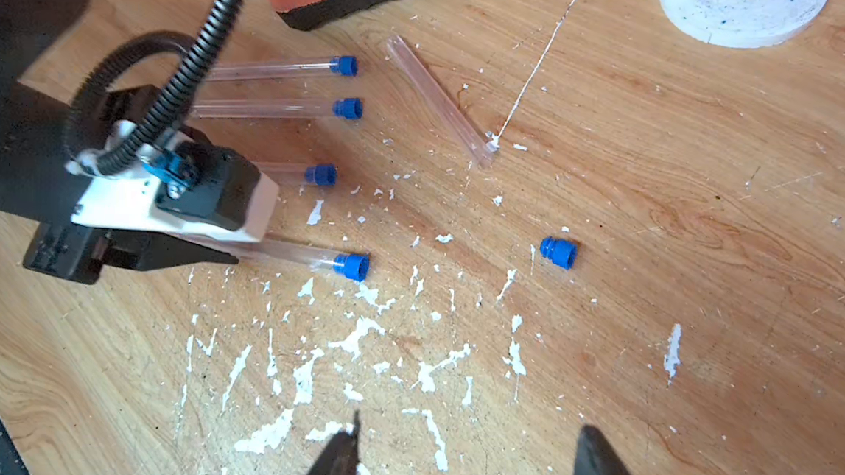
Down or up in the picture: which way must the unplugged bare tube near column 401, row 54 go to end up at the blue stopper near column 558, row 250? down
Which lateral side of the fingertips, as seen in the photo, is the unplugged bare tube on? left
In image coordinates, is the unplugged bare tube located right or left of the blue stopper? left
